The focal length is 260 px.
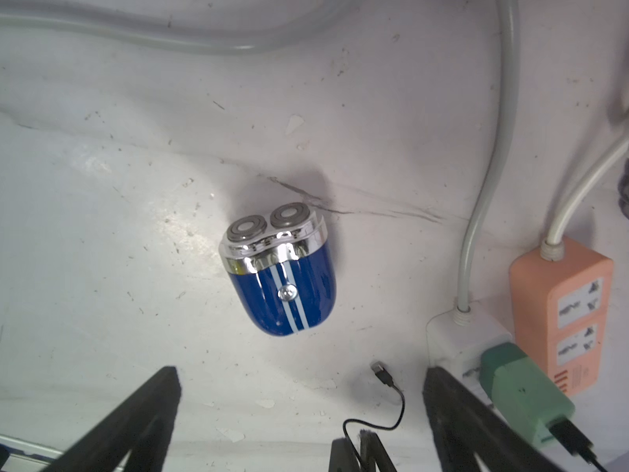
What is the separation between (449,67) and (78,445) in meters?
0.19

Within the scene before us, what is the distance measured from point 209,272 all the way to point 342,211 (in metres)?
0.09

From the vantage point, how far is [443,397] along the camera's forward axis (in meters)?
0.09

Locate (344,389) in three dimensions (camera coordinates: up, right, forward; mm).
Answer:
(-128, 26, 239)

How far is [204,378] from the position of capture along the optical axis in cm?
19.9

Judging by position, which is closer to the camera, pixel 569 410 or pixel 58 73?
pixel 58 73

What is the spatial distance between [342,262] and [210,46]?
129 millimetres

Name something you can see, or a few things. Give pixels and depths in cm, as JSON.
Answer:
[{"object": "electric shaver", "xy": [282, 278], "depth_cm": 13.2}]

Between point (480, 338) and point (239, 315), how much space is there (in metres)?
0.17

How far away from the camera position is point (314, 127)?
136mm

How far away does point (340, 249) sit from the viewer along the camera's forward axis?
171 mm

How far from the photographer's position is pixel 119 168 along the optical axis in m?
0.13

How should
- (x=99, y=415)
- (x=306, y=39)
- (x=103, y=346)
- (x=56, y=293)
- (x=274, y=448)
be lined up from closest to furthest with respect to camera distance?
(x=306, y=39)
(x=56, y=293)
(x=103, y=346)
(x=99, y=415)
(x=274, y=448)

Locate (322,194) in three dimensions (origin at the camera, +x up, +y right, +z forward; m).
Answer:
(0.022, 0.004, 0.153)

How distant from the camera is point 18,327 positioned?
0.15 m

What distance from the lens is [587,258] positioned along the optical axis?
0.19 meters

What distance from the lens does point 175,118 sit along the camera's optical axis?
0.398ft

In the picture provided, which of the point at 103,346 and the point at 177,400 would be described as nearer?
the point at 177,400
